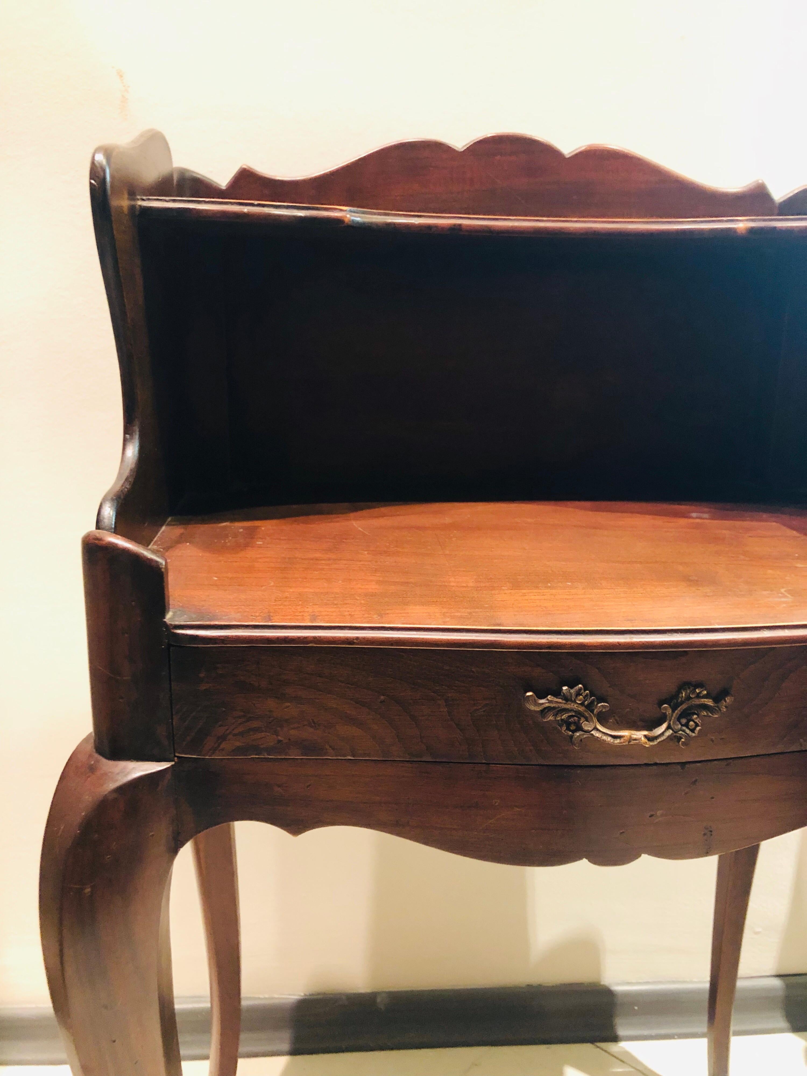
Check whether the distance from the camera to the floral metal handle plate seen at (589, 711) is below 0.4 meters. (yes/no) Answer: no
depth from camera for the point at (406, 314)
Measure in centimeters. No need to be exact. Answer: 83 centimeters
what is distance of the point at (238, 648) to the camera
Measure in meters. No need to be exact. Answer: 0.58 meters
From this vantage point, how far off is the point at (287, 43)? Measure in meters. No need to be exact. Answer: 0.85 meters
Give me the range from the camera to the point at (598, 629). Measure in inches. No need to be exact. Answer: 23 inches
